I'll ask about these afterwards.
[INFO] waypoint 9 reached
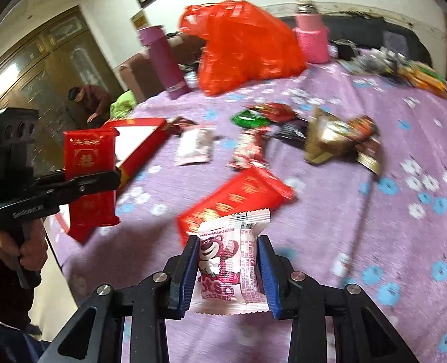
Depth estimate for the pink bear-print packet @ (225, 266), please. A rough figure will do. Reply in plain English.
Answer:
The distance between the lens and the pink bear-print packet @ (225, 266) is 10 centimeters.
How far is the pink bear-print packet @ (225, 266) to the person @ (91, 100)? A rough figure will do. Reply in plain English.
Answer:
Going straight from the pink bear-print packet @ (225, 266) to the person @ (91, 100) covers 268 centimeters.
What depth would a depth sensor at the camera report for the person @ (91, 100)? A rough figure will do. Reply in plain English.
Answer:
By my estimate, the person @ (91, 100) is 187 centimeters from the camera.
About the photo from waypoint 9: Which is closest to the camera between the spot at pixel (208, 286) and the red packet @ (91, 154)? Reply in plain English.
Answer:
When the spot at pixel (208, 286) and the red packet @ (91, 154) are compared by distance to the camera, the closer is the spot at pixel (208, 286).
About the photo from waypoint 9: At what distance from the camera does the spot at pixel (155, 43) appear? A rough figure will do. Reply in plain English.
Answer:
The depth of the spot at pixel (155, 43) is 36 centimeters.
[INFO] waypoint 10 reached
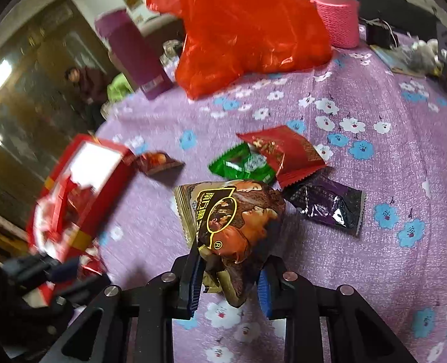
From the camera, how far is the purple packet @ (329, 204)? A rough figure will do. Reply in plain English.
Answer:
The distance from the camera to the purple packet @ (329, 204) is 12 centimeters.
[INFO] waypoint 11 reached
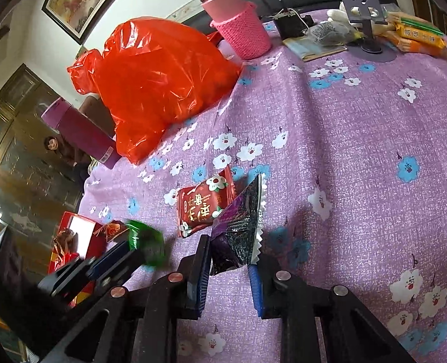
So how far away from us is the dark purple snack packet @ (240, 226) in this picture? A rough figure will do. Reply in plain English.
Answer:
The depth of the dark purple snack packet @ (240, 226) is 10 centimeters.
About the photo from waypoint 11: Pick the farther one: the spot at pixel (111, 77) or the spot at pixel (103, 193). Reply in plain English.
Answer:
Checking the spot at pixel (111, 77) against the spot at pixel (103, 193), the farther from the camera turns out to be the spot at pixel (103, 193).
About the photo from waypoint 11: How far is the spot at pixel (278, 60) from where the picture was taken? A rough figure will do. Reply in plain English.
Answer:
The camera sees the spot at pixel (278, 60) at a depth of 25 centimeters.
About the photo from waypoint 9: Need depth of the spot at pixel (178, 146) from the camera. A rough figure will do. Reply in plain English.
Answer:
The z-distance from the camera to the spot at pixel (178, 146) is 31 centimeters.
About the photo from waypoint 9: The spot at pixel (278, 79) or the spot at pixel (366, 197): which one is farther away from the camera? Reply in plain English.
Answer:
Of the pair the spot at pixel (278, 79) and the spot at pixel (366, 197), the one farther out is the spot at pixel (278, 79).
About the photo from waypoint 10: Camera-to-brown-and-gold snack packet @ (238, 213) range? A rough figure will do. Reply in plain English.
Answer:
The range from the camera to the brown-and-gold snack packet @ (238, 213) is 10 centimeters.
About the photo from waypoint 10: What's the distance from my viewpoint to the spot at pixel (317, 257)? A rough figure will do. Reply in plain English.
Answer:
Relative to the camera, the spot at pixel (317, 257) sits at a depth of 12 centimeters.
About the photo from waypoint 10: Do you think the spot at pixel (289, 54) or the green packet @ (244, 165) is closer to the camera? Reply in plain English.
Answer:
Depth-wise, of the spot at pixel (289, 54) and the green packet @ (244, 165), the nearer is the green packet @ (244, 165).
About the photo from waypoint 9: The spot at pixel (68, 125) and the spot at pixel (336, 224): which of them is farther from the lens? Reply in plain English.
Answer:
Ranking the spot at pixel (68, 125) and the spot at pixel (336, 224) by depth, the farther comes out as the spot at pixel (68, 125).
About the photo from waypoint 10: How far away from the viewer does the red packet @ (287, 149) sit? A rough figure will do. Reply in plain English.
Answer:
The estimated depth of the red packet @ (287, 149) from the camera is 14 centimeters.
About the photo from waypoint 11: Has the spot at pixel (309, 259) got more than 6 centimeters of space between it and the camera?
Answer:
yes
